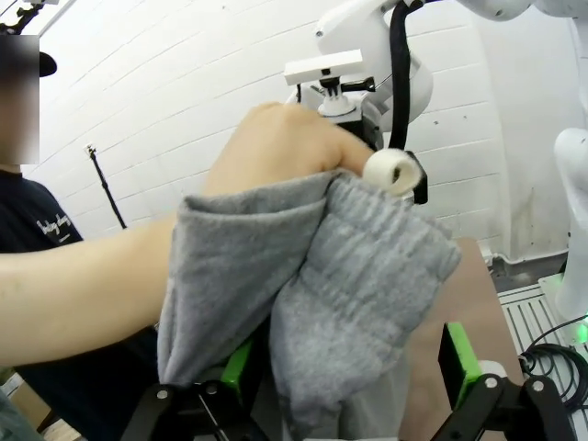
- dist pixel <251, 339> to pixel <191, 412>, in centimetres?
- Estimated: 4.1 centimetres.
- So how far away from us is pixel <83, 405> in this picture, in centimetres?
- 40.6 centimetres, roughly.
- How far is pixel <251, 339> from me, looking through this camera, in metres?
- It's about 0.129 metres away.
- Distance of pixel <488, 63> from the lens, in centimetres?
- It's roughly 130.9 centimetres from the lens.
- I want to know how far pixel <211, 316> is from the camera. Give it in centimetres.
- The camera is 11.5 centimetres from pixel <211, 316>.
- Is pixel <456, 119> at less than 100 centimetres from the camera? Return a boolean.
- false
